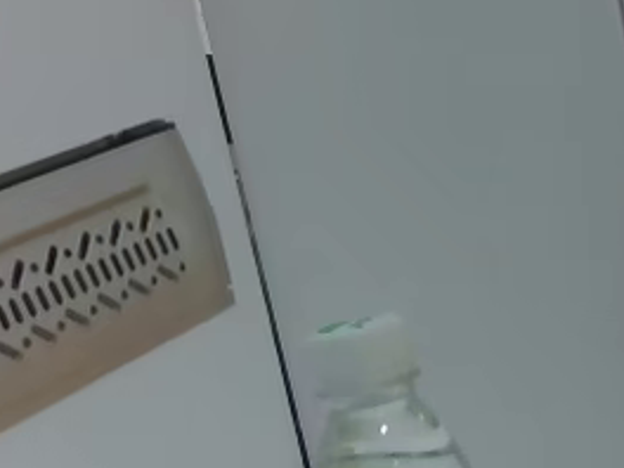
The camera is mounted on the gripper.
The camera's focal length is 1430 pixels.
(1) Tell me the distance from the camera to the point at <495, 183>. Round it.
Solution: About 79 centimetres.
(2) Which object, the point at <65, 67> or the point at <551, 348>, has more distance to the camera?
Solution: The point at <65, 67>.
(3) Please report the distance between the lens and the point at <180, 124>. Round it.
Solution: About 100 centimetres.
